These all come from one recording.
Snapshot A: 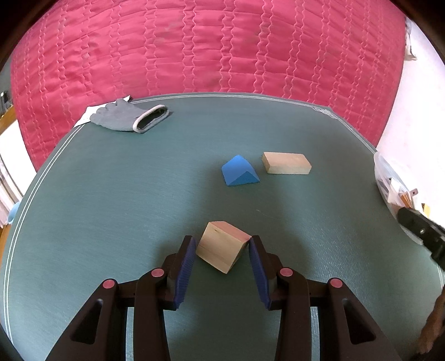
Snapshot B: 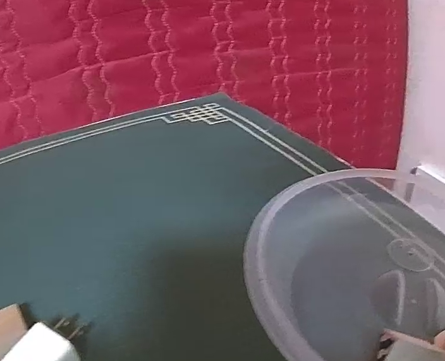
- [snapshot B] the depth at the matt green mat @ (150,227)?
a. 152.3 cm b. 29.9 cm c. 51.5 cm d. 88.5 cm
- b
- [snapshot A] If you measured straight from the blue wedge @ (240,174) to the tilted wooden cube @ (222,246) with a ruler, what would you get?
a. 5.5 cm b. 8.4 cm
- b
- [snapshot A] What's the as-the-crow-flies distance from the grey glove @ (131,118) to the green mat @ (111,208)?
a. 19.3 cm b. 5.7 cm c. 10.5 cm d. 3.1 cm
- a
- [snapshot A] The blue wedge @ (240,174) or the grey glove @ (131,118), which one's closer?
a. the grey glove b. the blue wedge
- b
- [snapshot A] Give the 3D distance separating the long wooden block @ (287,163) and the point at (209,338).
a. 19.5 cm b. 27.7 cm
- a
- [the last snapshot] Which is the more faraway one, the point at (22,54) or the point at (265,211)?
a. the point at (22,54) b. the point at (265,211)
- a
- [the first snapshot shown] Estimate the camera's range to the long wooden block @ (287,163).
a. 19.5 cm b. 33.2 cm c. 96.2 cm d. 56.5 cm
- a
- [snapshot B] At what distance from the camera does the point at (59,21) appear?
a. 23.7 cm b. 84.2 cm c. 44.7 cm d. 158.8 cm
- c
